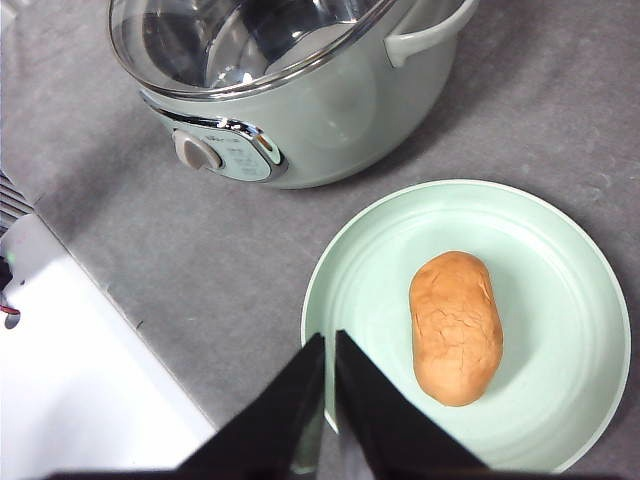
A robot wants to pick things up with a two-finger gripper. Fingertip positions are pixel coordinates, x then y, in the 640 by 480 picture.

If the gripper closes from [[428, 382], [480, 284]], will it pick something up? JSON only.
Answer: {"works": false, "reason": "too_narrow"}

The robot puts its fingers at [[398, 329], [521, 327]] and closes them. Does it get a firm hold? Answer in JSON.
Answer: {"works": true}

